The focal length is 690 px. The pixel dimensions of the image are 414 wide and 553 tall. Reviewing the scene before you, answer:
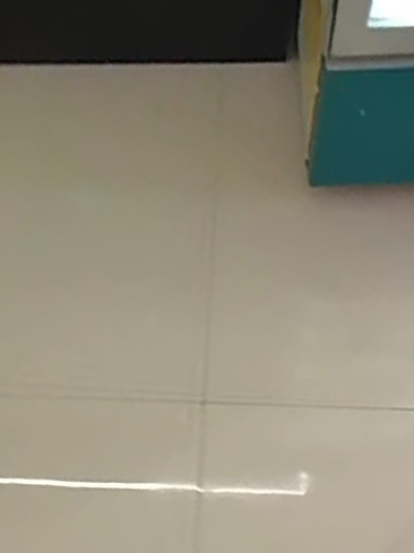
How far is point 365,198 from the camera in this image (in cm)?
180.4

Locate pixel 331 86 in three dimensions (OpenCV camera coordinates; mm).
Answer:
(210, -313, 1227)

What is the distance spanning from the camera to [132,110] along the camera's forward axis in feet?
5.662

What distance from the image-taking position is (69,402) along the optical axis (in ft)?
5.352

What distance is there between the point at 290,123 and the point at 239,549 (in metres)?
1.017

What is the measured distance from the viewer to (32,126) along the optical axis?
1670 mm

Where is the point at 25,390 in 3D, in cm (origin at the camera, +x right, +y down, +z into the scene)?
(-43.6, 27.7, 162.4)

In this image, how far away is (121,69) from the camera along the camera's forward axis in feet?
5.623

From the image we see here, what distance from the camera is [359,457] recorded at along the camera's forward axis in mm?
1251

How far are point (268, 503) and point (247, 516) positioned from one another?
0.047 m

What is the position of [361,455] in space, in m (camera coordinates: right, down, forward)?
(0.285, 0.333, 1.252)

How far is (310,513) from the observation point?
123.7 centimetres

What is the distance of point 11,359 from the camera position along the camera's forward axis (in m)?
1.634

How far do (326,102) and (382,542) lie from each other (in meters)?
0.785

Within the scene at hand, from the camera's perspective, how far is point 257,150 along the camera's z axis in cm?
177.3
